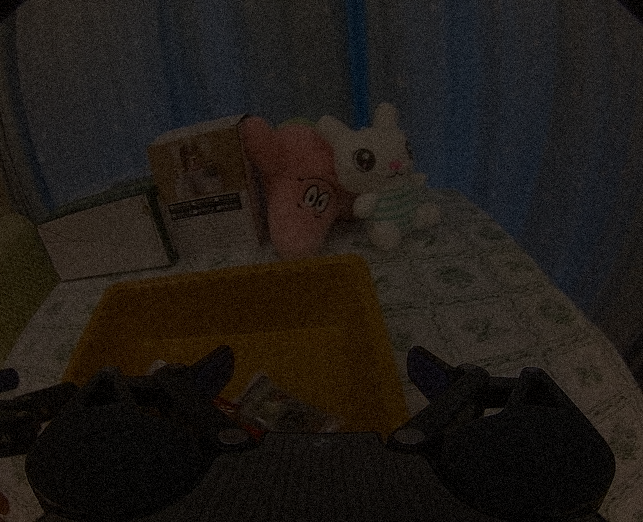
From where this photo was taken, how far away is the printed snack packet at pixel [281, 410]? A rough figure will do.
0.21m

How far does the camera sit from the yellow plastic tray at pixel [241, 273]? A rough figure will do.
0.26m

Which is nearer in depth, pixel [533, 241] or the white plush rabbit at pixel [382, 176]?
The white plush rabbit at pixel [382, 176]

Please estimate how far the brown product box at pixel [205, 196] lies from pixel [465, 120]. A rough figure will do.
0.52m

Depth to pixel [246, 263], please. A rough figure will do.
0.40m

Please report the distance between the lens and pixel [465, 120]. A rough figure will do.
0.51m

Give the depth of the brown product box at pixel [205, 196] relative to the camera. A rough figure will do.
0.38m

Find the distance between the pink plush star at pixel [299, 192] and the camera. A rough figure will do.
0.39m

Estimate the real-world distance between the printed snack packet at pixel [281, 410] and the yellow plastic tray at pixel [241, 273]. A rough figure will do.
0.12m

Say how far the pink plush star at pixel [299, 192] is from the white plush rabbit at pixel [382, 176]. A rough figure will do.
0.11m

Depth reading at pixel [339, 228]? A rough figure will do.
0.45m

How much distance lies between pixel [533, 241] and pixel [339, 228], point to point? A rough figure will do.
0.54m

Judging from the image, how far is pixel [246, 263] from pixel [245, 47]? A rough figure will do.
0.48m

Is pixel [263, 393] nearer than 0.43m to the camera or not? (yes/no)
Yes

